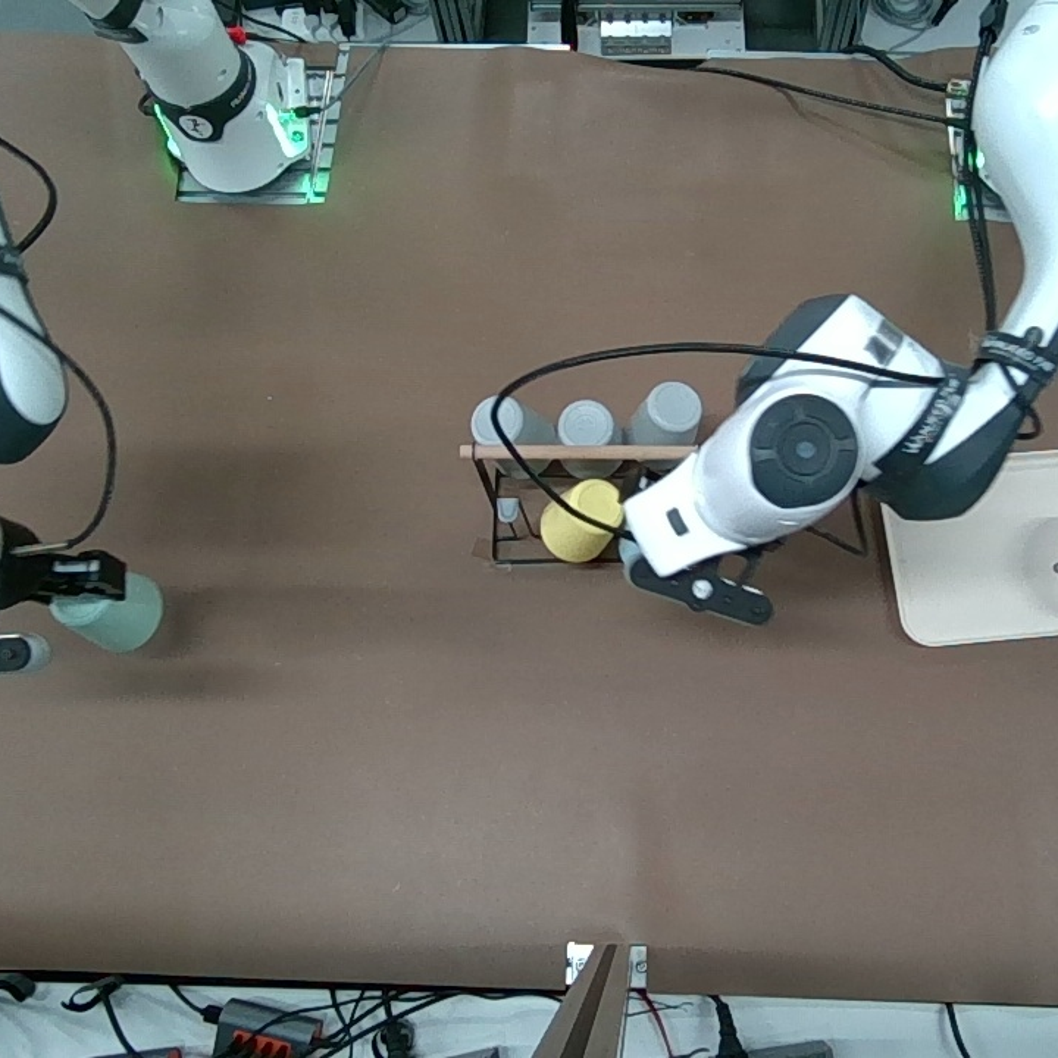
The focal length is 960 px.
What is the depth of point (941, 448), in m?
0.629
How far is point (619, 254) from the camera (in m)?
1.228
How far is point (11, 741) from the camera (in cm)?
103.9
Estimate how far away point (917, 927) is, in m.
0.979
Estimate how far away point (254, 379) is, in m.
1.184
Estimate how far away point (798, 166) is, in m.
1.281
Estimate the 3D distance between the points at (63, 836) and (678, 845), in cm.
64.7
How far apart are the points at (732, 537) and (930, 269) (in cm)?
71.2
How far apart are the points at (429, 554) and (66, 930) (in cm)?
52.9
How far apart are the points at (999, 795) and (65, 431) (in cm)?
115.9
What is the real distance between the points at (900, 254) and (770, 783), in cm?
69.1
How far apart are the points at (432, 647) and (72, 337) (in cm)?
62.2
